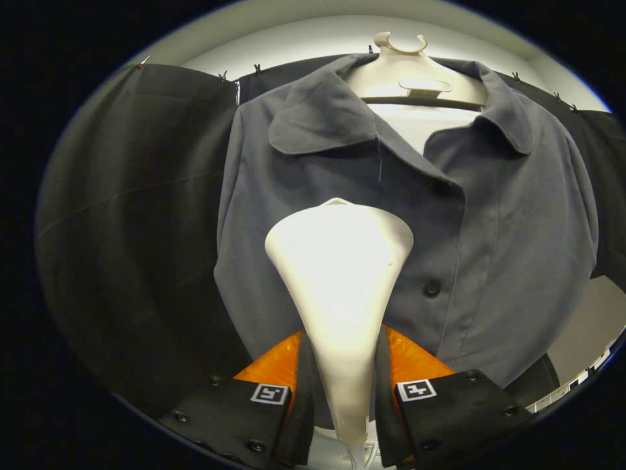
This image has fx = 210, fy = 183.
How far is the point at [423, 386] from the point at [294, 161]?
a. 0.36 m
b. 0.19 m
b.

The point at [169, 216] vs the point at [294, 161]: is the first one nearer the camera?
a. Yes
b. No
b.

What is the distance between the camera and the point at [349, 333]?
a. 0.24 m
b. 0.11 m
b.

For the point at [423, 386] and the point at [385, 164], whose distance to the camera is larger?
a. the point at [423, 386]
b. the point at [385, 164]
b.

Measure the straight-line distance from the point at [349, 333] to the point at [169, 216].
a. 1.32 m
b. 0.21 m
c. 0.39 m
d. 0.72 m
d.

